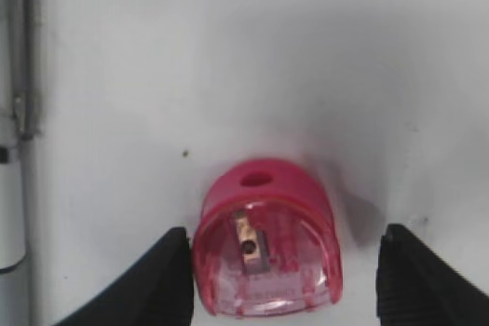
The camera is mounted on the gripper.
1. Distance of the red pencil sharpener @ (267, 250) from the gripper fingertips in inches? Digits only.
0.5
